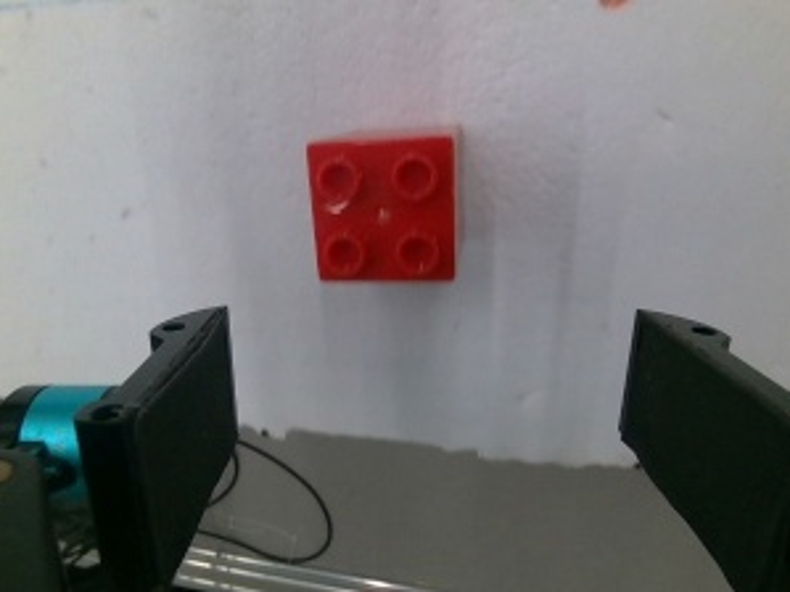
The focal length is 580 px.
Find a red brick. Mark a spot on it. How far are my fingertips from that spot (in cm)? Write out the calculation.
Where the fingertips would meet: at (421, 355), depth ≈ 11.4 cm
Red brick: at (384, 207), depth ≈ 12.1 cm
Ahead = object depth - fingertip depth = 12.1 - 11.4 = 0.7 cm
Right of the fingertips ≈ -0.7 cm
Down from the fingertips ≈ -3.1 cm
Straight-line distance = √(ahead² + right² + down²) = √(0.7² + (-0.7)² + (-3.1)²) = 3.3 cm
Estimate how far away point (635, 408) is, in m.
0.10
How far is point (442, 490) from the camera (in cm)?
72.4
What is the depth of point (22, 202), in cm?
18.3
